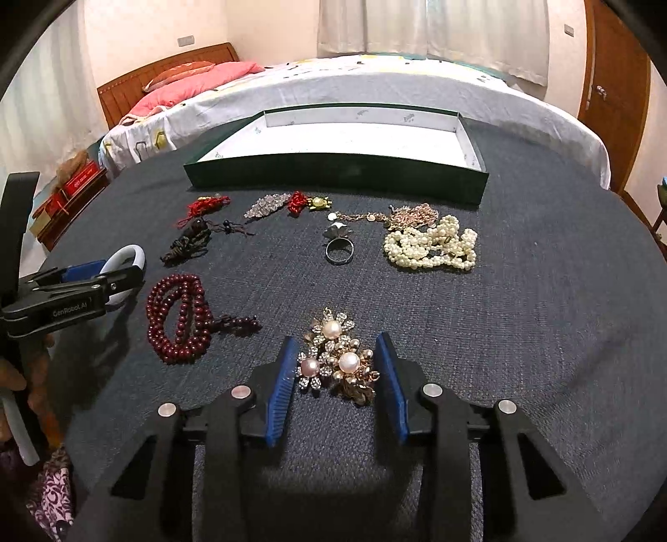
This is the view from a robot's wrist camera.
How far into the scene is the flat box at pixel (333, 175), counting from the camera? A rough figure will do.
0.22m

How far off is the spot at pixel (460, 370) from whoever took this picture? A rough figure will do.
0.12m

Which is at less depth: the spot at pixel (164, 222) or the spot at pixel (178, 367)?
the spot at pixel (178, 367)

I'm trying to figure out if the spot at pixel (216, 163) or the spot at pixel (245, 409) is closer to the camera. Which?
the spot at pixel (245, 409)

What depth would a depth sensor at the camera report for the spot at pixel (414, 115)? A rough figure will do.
0.31m

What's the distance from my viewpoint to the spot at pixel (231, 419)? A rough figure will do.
0.06m

